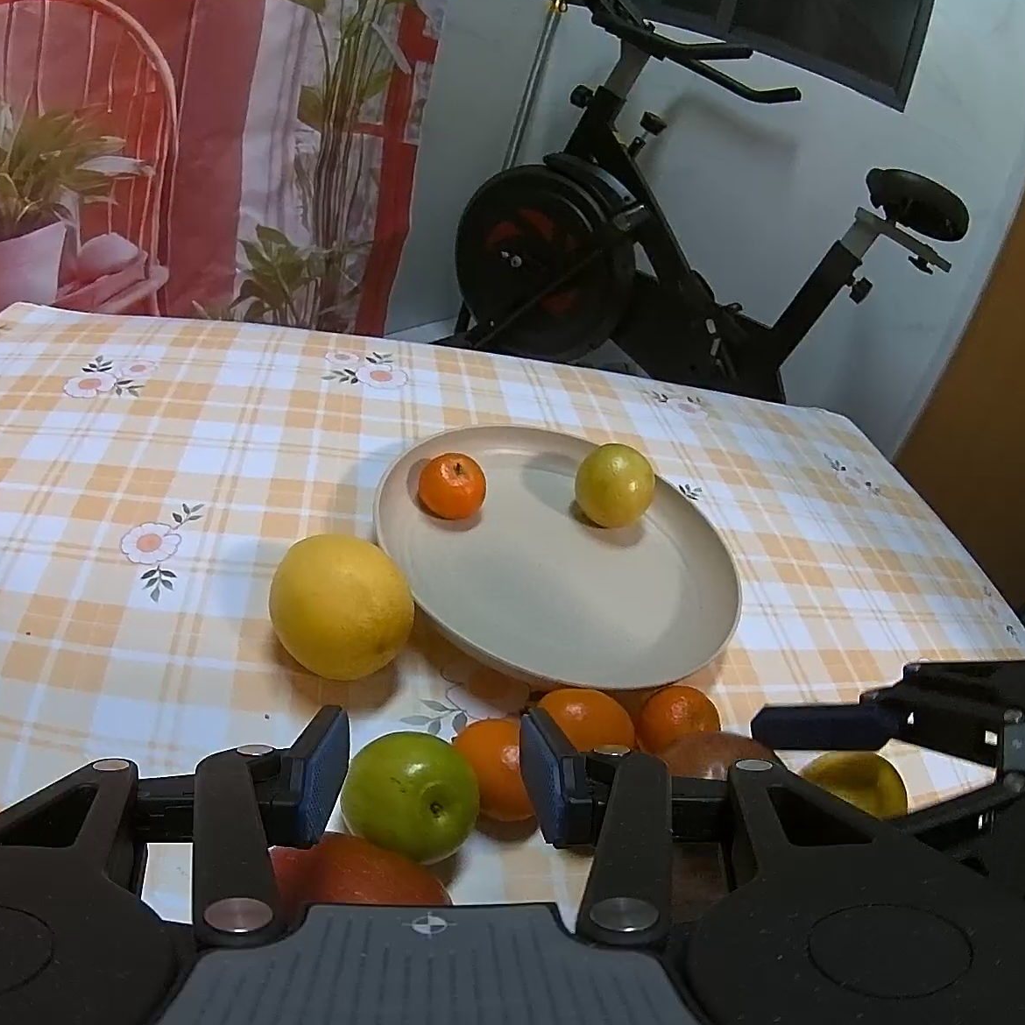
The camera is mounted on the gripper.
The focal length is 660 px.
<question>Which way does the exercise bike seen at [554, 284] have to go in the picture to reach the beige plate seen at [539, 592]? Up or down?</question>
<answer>down</answer>
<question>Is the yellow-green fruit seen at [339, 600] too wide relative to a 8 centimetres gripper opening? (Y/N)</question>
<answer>N</answer>
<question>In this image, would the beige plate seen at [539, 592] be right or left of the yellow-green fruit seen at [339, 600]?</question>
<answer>right</answer>
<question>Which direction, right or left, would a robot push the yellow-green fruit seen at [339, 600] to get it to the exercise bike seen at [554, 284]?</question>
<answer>right</answer>
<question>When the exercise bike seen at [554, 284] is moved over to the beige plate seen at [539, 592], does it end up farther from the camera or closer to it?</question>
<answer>closer</answer>
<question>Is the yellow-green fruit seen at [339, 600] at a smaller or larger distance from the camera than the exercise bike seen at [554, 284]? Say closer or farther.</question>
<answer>closer</answer>
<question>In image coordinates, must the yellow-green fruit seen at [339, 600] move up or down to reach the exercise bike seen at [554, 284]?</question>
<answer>up</answer>
